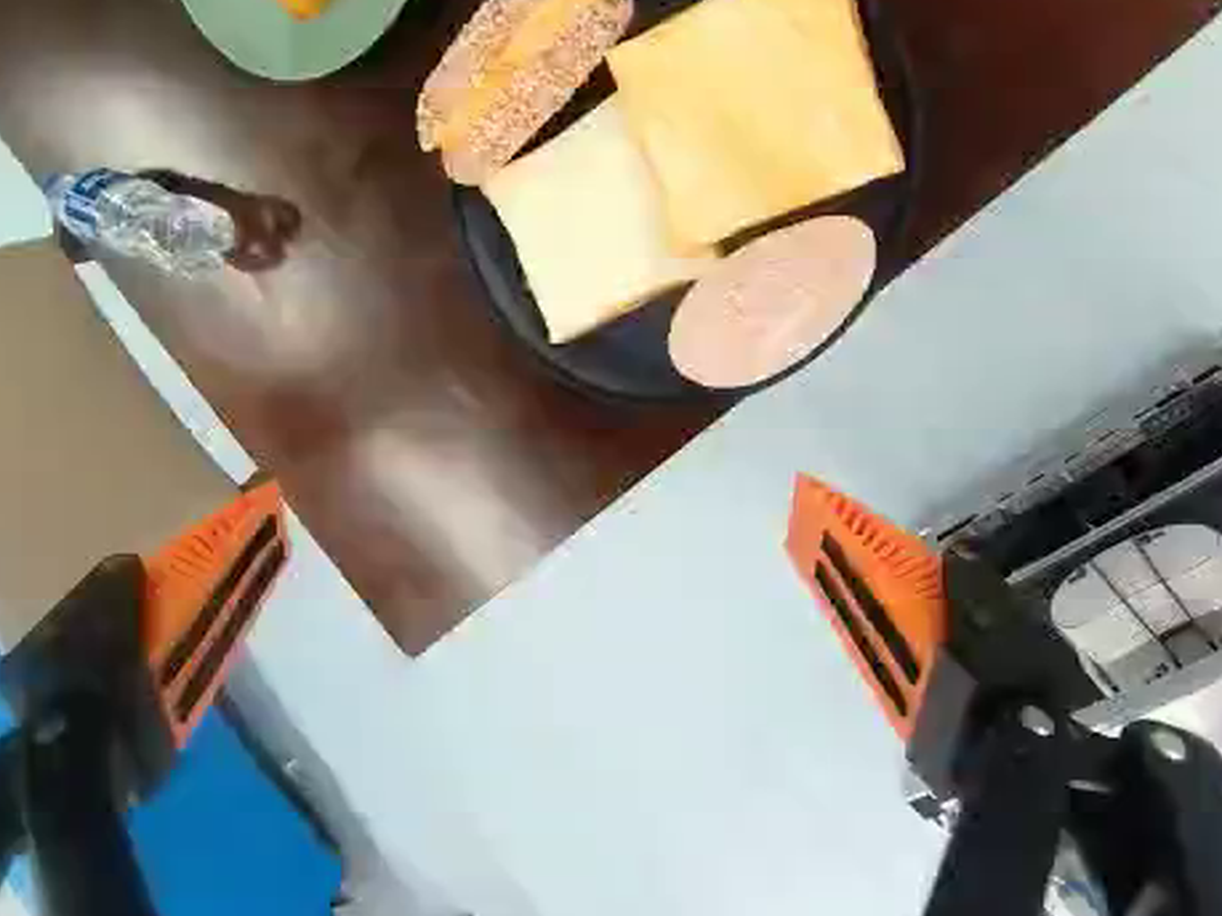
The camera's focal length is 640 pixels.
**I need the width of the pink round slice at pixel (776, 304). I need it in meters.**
0.060

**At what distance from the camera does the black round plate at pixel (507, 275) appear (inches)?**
16.0

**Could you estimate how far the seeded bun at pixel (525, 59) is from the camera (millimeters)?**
316

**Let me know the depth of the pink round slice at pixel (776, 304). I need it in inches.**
11.6

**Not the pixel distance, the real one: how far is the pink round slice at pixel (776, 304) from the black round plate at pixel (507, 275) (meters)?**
0.173

